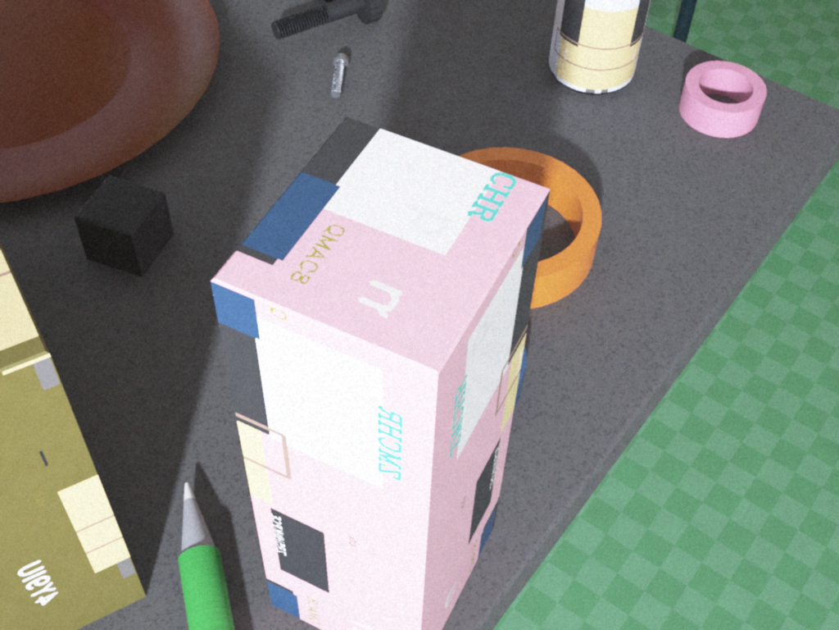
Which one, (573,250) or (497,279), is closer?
(497,279)

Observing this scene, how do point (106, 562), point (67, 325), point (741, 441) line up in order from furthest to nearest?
point (741, 441) → point (67, 325) → point (106, 562)

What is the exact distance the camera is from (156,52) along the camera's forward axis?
0.66m

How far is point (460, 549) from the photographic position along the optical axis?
0.41 meters

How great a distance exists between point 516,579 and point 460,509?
0.10 metres

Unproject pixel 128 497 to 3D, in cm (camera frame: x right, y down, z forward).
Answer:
(-12.9, 8.1, 48.0)

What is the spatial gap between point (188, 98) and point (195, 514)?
27.0 centimetres

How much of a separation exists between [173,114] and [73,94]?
71 millimetres

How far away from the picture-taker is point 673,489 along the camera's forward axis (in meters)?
1.55

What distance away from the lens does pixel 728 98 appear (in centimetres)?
66.2

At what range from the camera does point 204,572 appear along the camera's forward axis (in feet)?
1.44

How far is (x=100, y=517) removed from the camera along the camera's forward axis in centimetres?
39.3

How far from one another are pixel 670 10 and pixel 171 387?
199.2cm

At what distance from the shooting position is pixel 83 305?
54.7cm

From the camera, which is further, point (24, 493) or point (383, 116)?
point (383, 116)

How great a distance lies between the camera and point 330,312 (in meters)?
0.28

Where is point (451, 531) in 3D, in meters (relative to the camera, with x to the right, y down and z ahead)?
(0.011, 0.075, 0.378)

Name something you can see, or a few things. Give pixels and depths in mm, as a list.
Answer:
- cube (124, 225): 538 mm
